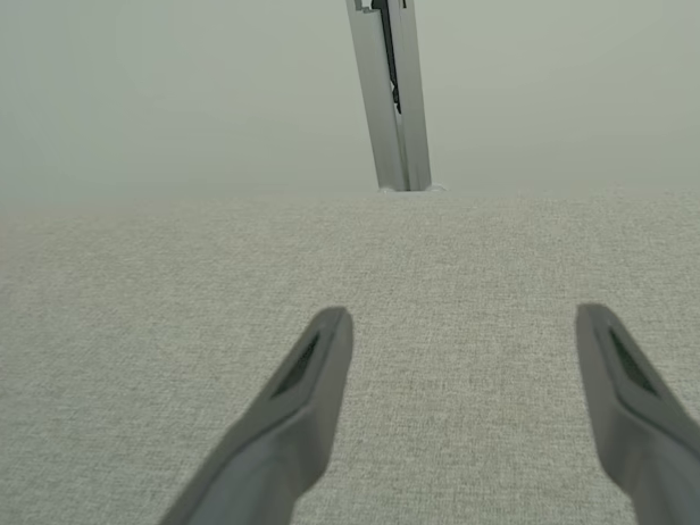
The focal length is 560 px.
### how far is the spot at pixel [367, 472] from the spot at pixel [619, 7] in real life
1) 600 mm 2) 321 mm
1)

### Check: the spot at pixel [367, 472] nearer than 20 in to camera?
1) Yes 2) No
1)

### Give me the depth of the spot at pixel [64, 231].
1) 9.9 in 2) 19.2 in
2)

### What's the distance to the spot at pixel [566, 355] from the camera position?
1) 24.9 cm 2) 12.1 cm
1)

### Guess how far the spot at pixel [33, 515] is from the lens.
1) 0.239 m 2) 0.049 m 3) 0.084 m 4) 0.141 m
1)

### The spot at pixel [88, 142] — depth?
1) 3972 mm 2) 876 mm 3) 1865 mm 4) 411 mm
2)

